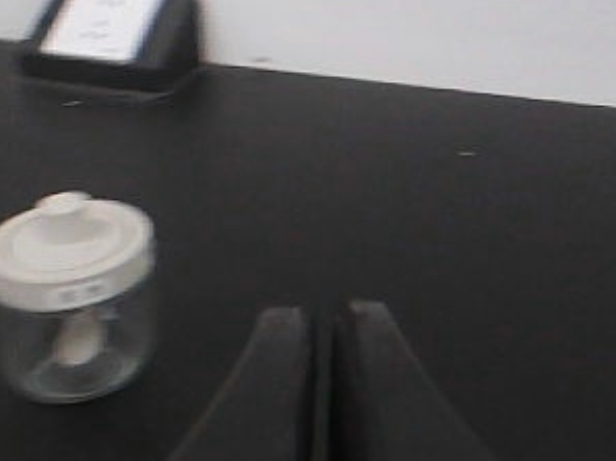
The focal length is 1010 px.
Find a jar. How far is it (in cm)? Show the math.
Location: (67, 267)
Endpoints: (67, 193), (67, 402)
Span in the image = 402 - 193 = 209 px
Actual span ≈ 10.5 cm
Distance from the camera = focal length · actual span / span in the image = 1010 · 10.5 / 209 = 50.7 cm
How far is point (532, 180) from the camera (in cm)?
73.4
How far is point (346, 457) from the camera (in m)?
0.095
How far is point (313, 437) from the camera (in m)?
0.096
